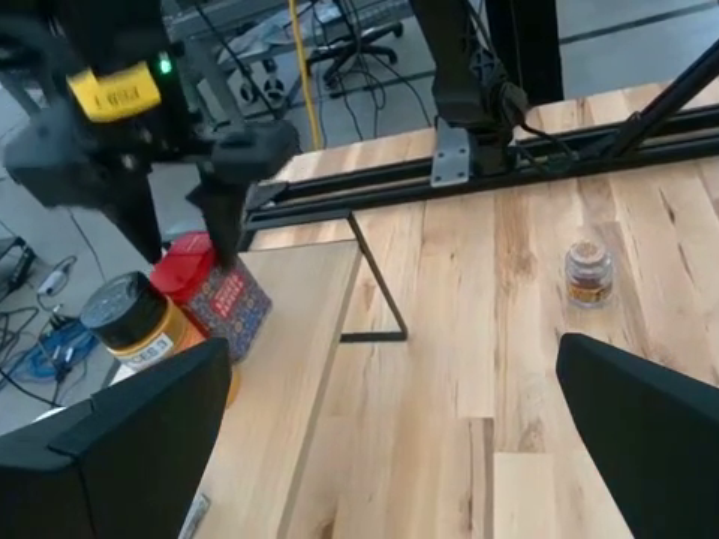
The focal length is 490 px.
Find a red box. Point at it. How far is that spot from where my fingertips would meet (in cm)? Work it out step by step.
Where the fingertips would meet: at (402, 359), depth ~ 11.0 cm
Red box: at (222, 298), depth ~ 34.8 cm
Forward = object depth - fingertip depth = 34.8 - 11.0 = 23.8 cm
Right of the fingertips ~ -10.7 cm
Down from the fingertips ~ -0.2 cm
Total distance = sqrt(forward**2 + right**2 + down**2) = sqrt(23.8**2 + (-10.7)**2 + (-0.2)**2) = 26.1 cm
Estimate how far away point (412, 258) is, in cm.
60.5
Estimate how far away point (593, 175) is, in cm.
59.8
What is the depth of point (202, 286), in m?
0.331
